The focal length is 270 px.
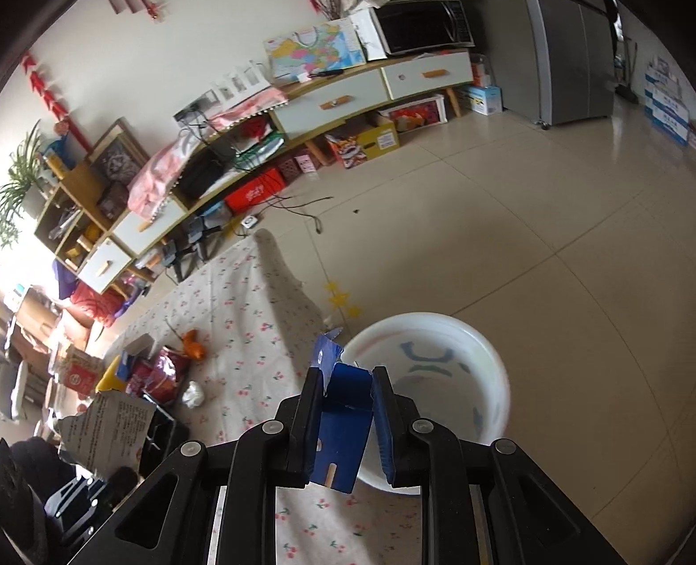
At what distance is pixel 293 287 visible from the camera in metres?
0.495

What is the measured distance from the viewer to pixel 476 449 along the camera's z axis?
64mm

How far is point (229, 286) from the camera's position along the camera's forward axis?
40.5 centimetres

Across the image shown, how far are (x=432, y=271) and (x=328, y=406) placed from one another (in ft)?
2.026

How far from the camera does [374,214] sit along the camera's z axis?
879 millimetres

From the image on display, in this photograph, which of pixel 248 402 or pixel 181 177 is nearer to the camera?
pixel 248 402

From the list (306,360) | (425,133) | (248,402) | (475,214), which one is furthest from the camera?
(425,133)

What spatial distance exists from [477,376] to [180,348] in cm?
42.8

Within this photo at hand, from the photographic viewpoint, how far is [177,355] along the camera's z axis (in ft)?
1.046

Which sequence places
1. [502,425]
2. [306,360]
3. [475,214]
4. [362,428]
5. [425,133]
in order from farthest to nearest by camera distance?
1. [425,133]
2. [475,214]
3. [306,360]
4. [502,425]
5. [362,428]

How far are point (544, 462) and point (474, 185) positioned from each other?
0.826 meters

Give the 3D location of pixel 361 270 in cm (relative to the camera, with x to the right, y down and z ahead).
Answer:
(3.6, -3.4, 75.6)

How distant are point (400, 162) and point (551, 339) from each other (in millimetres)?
854

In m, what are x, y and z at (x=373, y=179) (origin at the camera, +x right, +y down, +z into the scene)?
(0.098, -0.403, 1.008)

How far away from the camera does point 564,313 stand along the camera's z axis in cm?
48.4

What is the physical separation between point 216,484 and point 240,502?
0.022m

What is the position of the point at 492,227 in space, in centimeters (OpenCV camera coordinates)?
(40.8, -16.2, 69.0)

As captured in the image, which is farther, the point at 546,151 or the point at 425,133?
the point at 425,133

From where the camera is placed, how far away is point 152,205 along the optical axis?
0.933m

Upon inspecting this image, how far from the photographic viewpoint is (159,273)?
1.225m

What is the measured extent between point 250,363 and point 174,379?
12.5cm

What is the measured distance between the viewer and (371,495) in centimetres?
21.0

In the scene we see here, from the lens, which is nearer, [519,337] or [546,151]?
[519,337]
